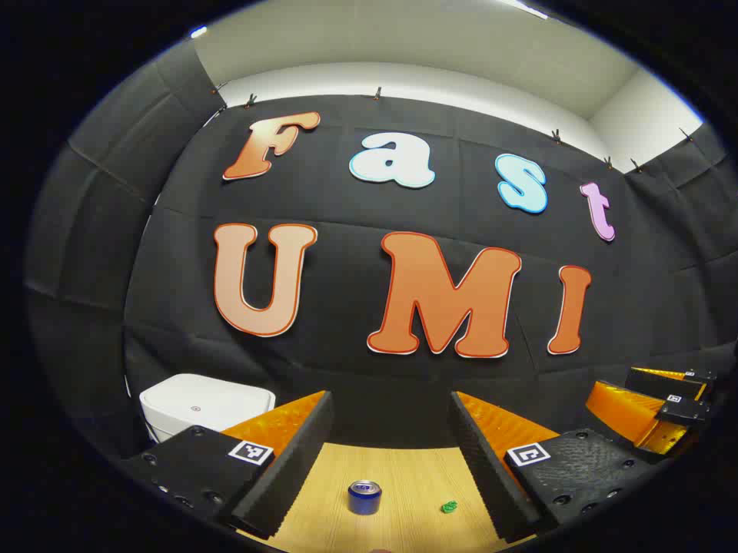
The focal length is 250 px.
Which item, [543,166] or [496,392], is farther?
[543,166]

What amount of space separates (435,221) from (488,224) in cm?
16.1

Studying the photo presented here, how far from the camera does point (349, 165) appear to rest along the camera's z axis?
68.6 centimetres

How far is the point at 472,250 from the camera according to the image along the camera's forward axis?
24.16 inches

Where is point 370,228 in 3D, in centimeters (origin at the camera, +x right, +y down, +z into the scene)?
(0.4, -14.3, 63.5)

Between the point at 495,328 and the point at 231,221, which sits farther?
the point at 231,221

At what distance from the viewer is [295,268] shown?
2.029 ft

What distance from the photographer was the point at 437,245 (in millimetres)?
613

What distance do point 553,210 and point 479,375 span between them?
2.138 feet

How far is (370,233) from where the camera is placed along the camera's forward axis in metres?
0.63

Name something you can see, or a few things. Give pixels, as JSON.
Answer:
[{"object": "bin", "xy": [207, 406]}]

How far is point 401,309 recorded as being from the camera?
598mm

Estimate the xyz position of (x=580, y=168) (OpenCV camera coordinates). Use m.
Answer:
(0.873, -0.535, 0.651)

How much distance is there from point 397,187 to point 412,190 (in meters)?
0.04

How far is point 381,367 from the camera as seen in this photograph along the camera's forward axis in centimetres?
59.2

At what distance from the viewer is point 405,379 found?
1.929 ft

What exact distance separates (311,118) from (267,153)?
238mm
